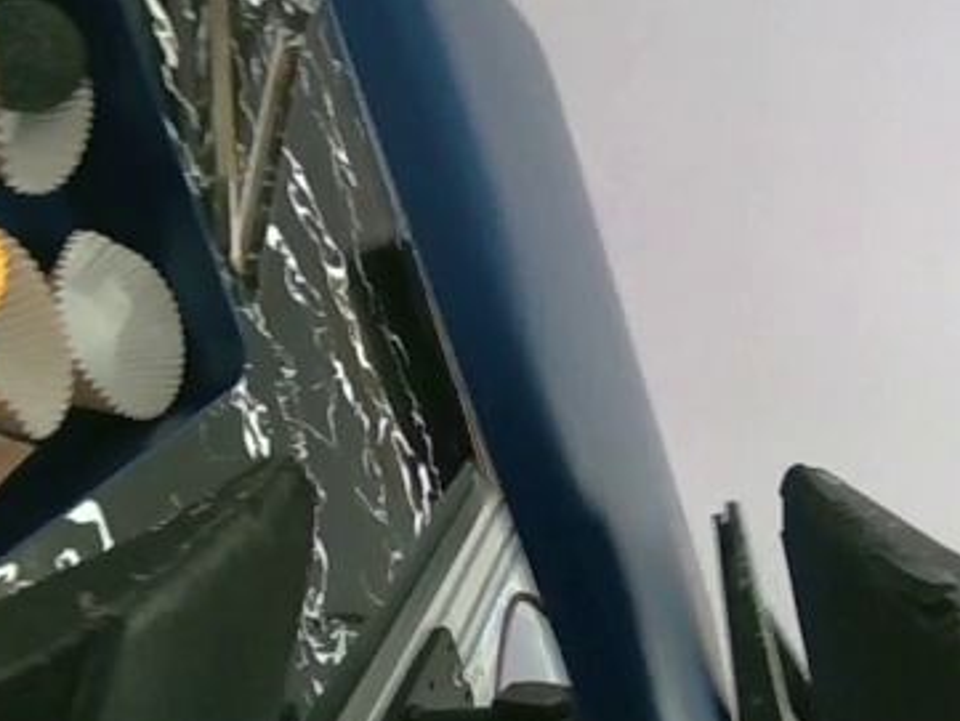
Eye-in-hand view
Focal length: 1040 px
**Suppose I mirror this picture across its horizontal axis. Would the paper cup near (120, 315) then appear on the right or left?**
left

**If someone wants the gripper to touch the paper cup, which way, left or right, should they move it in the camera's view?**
left

